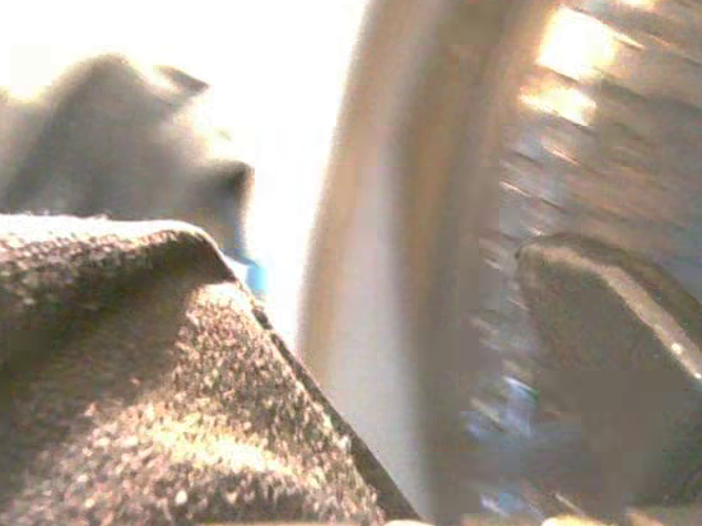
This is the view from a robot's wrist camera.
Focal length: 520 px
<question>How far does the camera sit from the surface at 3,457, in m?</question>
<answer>That's 0.061 metres.</answer>
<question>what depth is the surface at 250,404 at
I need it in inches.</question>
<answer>Roughly 2.9 inches from the viewpoint.</answer>
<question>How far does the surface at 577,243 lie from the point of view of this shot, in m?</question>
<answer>The camera is 0.094 metres from the surface at 577,243.</answer>
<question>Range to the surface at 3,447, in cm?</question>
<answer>Estimated at 6.2 centimetres.</answer>
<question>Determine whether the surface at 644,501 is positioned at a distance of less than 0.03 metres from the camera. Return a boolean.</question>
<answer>False</answer>
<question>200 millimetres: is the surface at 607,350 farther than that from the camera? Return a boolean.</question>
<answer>False</answer>
